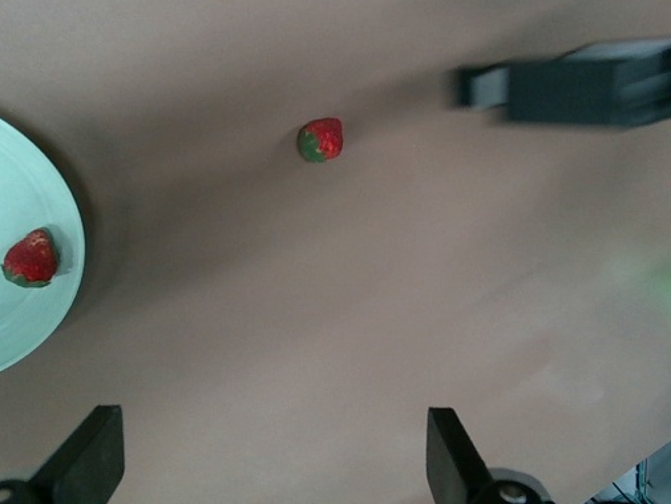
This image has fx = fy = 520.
What is the remaining forward travel for the fingers to reach the strawberry at (x=29, y=266) in cm? Use a full sentence.

The axial distance from the jaws to the strawberry at (x=29, y=266) is 16.4 cm.

Tell me which way, left or right, the TCP should go for the strawberry at (x=29, y=266). Use a full sentence.

The side of the gripper that the strawberry at (x=29, y=266) is on is the left.

To point directly at the strawberry at (x=29, y=266), which way does the arm need to shift in the wrist camera view, upward or downward? Use a full sentence.

To point right at the strawberry at (x=29, y=266), the image-frame shift for the gripper is up.

